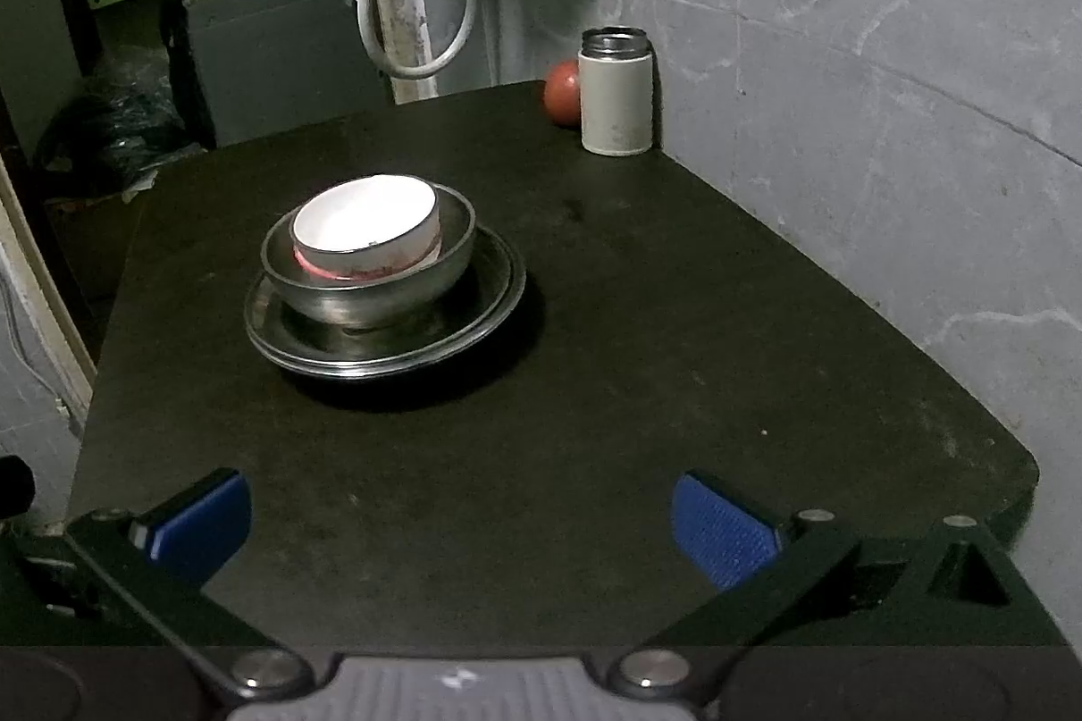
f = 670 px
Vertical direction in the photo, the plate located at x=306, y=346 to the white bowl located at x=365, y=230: up.
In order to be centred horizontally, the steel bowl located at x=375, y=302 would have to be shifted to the right.
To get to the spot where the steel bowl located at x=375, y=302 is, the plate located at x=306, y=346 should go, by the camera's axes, 0.039 m right, 0.024 m up and 0.007 m back.
